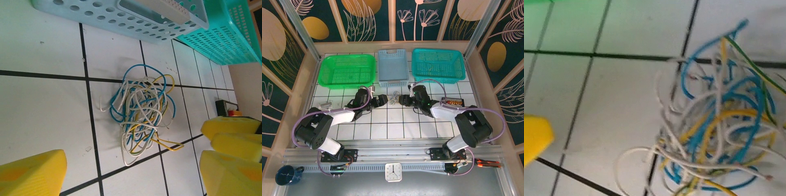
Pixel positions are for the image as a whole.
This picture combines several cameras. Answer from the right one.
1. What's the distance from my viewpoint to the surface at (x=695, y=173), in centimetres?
I'd say 16.3 cm.
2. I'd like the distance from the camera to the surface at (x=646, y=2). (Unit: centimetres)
About 25.4 cm from the camera.
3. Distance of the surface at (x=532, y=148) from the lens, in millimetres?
About 211 mm.
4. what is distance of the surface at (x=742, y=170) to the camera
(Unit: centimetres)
I'd estimate 16.4 cm.
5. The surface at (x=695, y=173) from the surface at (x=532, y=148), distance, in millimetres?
It comes to 109 mm.
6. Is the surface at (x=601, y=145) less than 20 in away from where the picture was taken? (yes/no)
Yes.
